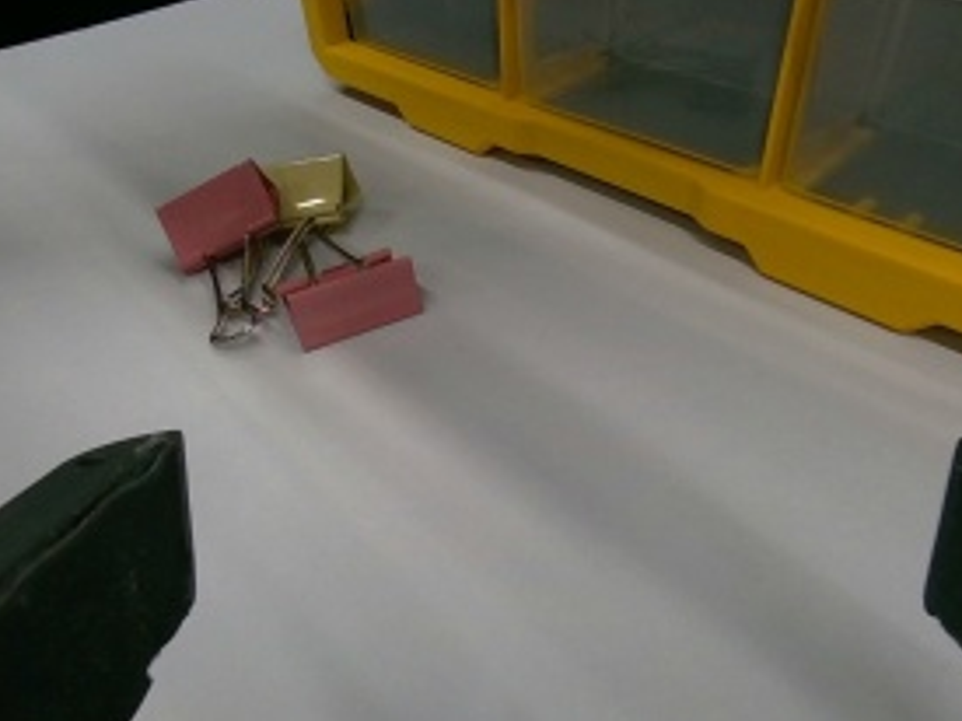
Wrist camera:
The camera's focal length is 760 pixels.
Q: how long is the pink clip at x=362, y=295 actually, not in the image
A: 41 mm
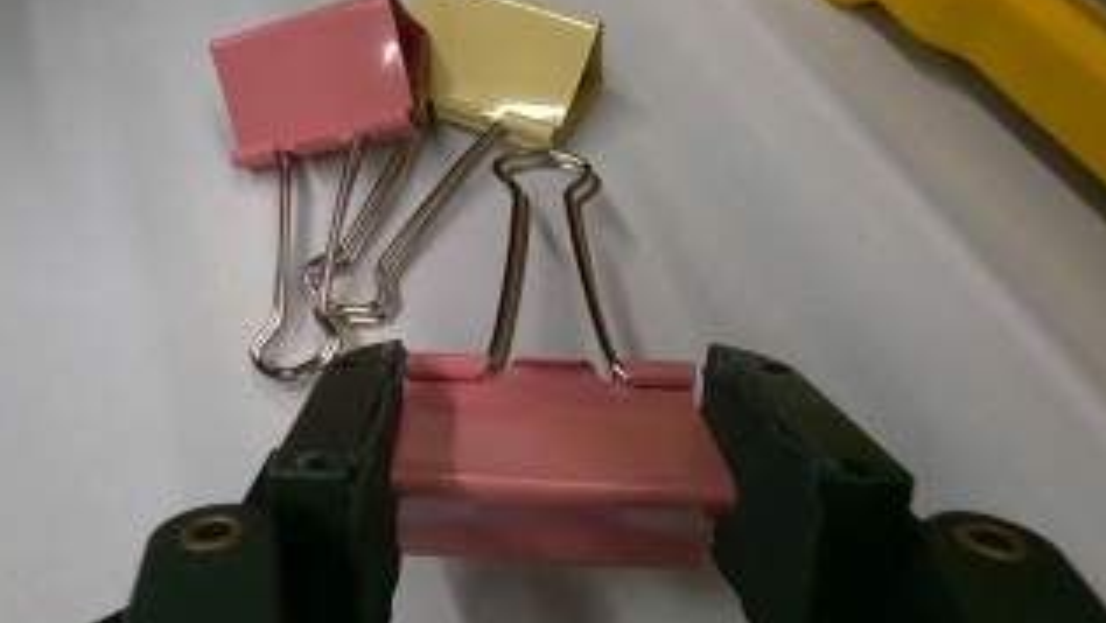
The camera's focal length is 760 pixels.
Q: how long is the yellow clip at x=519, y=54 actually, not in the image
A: 37 mm
